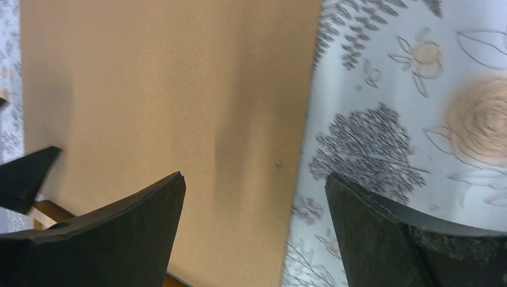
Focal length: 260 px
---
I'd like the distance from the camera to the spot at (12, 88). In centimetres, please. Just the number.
37.5
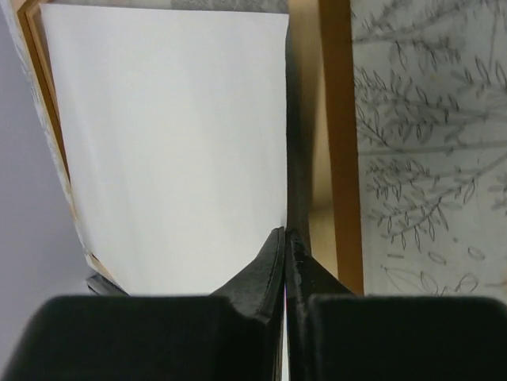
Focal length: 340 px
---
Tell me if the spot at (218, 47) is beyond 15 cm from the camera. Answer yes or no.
yes
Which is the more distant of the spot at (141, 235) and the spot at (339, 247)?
spot at (141, 235)
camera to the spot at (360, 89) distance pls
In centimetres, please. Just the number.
13.9
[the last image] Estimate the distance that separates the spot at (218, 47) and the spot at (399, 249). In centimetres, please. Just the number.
14.6
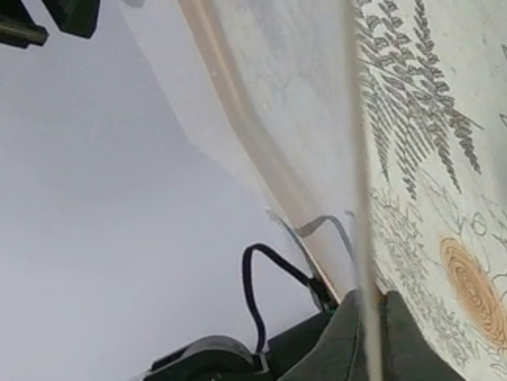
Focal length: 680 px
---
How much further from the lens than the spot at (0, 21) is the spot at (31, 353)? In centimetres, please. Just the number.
35.5
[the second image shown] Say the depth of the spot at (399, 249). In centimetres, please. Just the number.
14.6
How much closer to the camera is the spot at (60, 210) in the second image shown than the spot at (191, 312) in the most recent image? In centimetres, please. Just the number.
16.4
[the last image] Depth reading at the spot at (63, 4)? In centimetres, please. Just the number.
44.0
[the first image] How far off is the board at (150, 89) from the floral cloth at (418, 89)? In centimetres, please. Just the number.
19.6
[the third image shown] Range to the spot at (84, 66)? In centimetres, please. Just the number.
66.8
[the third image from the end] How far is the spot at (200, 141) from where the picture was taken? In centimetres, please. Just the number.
19.5
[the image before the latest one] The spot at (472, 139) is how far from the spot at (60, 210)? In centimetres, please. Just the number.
68.2
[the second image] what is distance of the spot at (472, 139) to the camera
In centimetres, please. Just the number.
11.2
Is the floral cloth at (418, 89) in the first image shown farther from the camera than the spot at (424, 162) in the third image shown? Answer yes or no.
no
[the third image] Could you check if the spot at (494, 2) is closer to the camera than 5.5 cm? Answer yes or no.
no
